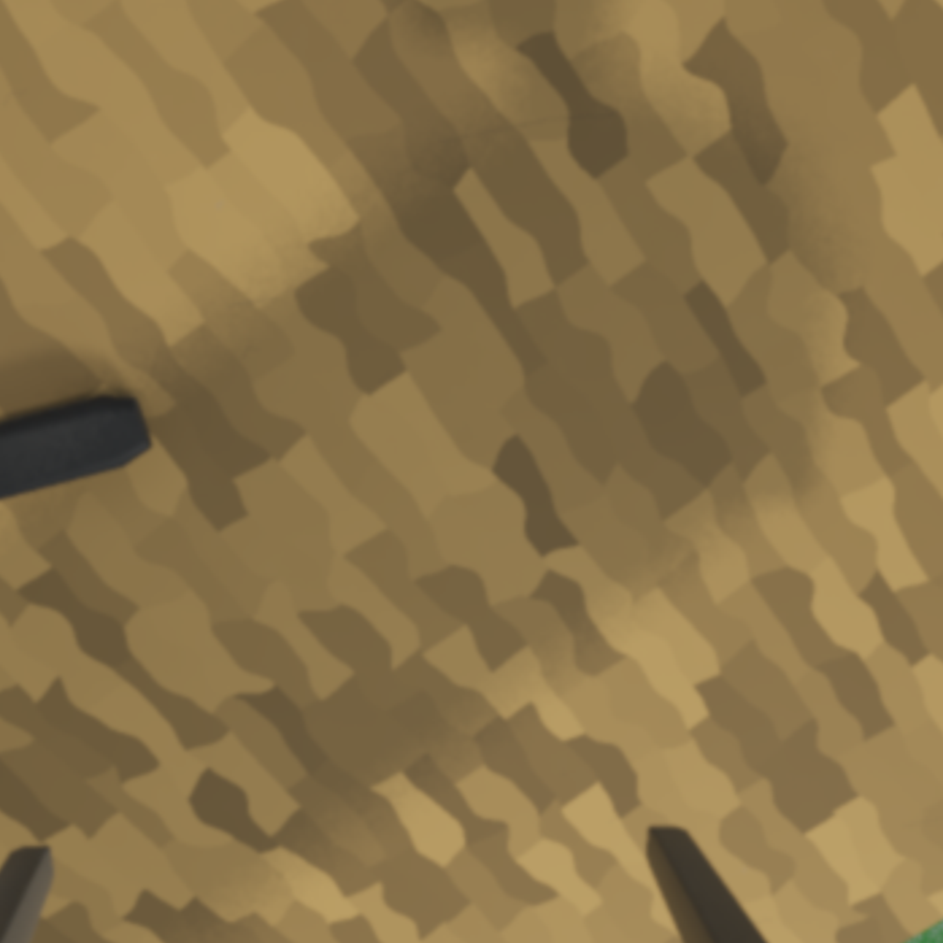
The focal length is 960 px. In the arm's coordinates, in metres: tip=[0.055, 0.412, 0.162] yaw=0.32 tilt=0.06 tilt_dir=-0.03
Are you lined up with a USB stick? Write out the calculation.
USB stick: pixel (17, 455)
Spot straight below the gripper: (321, 588)
Gap right in the picture ≈ -0.055 m
Gap up in the picture ≈ 0.033 m
Picture right, in the arm's axes = (cos(yaw), sin(yaw)) = (cos(0.32), sin(0.32)) = (0.949, 0.315)
Picture up, in the arm's axes = (-sin(yaw), cos(yaw)) = (-0.315, 0.949)
Move = gap right * picture right + gap up * picture up = -0.055 * (0.949, 0.315) + 0.033 * (-0.315, 0.949) = (-0.063, 0.014) m
New position = tip + move = (0.055, 0.412) + (-0.063, 0.014) = (-0.008, 0.426) m
Length of the move = sqrt((-0.063)^2 + 0.014^2) = 0.065 m
Lined up (within 0.02 m)? 0.065 >= 0.02, so no
